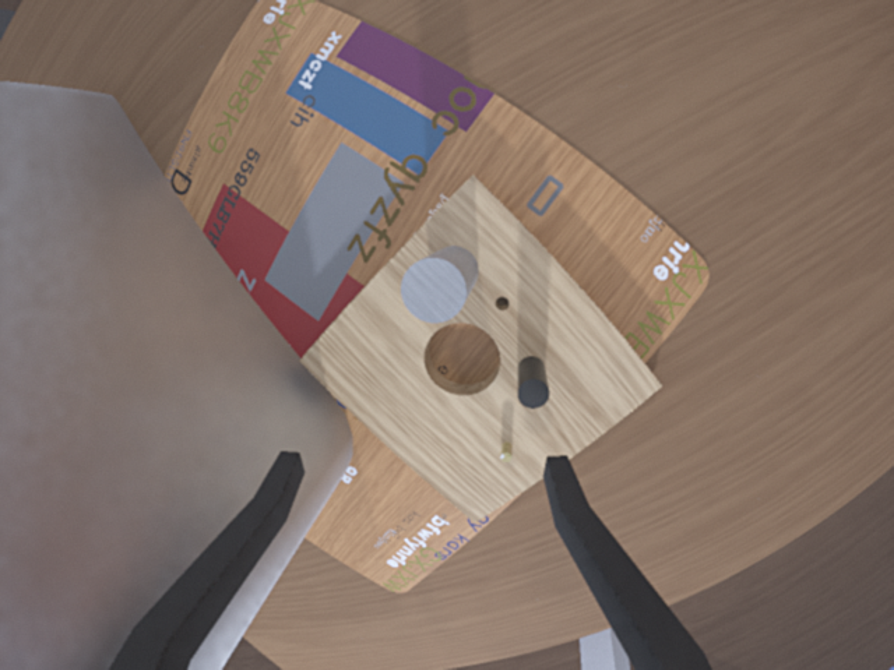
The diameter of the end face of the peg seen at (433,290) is 23 millimetres.
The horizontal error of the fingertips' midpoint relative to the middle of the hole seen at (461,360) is 15 millimetres.
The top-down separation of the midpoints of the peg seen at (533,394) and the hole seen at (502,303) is 36 millimetres.
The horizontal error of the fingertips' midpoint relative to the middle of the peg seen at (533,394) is 41 millimetres.
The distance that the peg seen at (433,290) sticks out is 53 millimetres.
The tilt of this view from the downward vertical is 19 degrees.
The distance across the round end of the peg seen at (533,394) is 14 millimetres.
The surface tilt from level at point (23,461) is 90 degrees.
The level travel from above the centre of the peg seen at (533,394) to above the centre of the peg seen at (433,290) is 62 millimetres.
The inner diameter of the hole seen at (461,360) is 39 millimetres.
